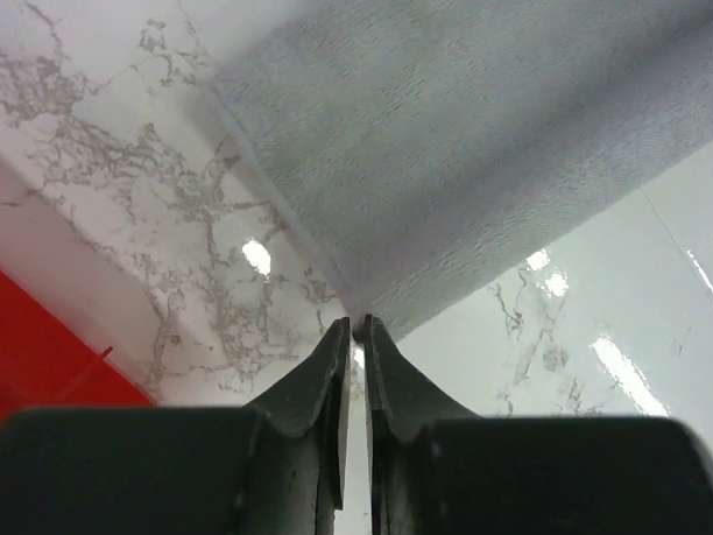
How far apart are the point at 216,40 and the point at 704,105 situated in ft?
0.650

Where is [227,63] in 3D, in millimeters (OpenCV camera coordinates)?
(-50, -79, 177)

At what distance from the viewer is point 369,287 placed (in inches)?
7.56

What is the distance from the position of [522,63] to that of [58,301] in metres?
0.215

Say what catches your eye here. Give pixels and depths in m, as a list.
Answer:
- grey cloth (447, 154): 0.189 m

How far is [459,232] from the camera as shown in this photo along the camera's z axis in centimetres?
18.9

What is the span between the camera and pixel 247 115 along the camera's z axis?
0.595ft

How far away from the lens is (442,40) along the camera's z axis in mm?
180

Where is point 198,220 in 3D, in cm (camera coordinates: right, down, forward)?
(-6.5, -1.9, 19.0)

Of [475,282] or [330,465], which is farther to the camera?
[475,282]

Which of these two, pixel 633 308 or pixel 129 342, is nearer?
pixel 129 342

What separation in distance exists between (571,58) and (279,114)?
12.1cm

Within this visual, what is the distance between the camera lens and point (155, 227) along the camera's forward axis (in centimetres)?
18.9

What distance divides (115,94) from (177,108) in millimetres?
23

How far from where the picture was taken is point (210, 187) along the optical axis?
7.37 inches

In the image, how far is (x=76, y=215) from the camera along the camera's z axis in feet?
0.605

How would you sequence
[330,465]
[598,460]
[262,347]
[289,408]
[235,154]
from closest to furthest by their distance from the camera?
1. [598,460]
2. [289,408]
3. [330,465]
4. [235,154]
5. [262,347]

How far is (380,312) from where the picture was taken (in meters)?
0.187
